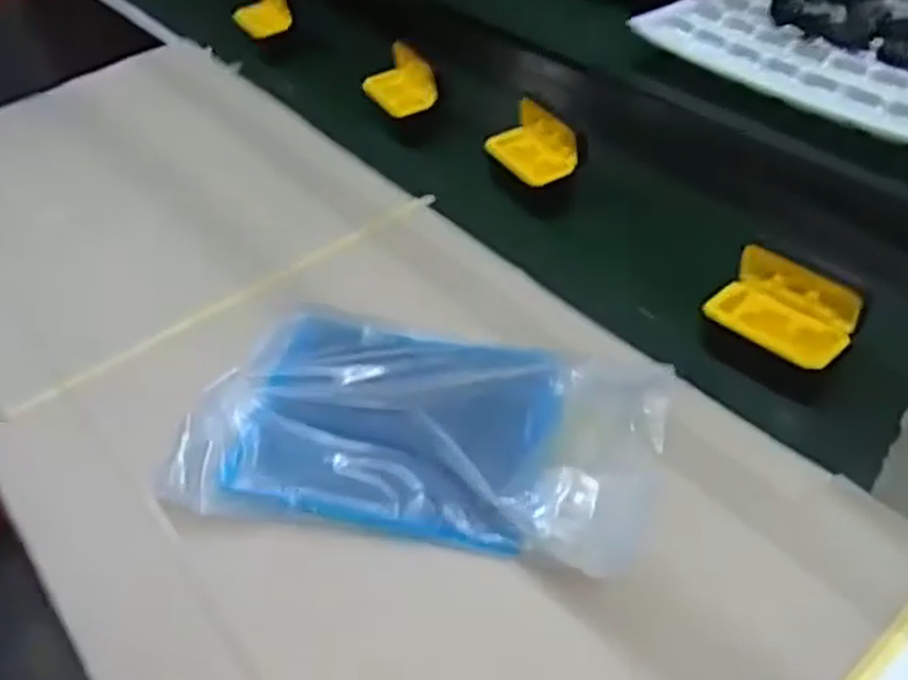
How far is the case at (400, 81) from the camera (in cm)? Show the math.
Opposite edges: (382, 71), (430, 110)
Actual size ~ 5.8 cm
Size in pixels = sqrt((430 - 382)**2 + (110 - 71)**2) = 62 px
Focal length ~ 830 px
Depth = focal length * actual size / size in pixels = 830 * 5.8 / 62 = 77.6 cm
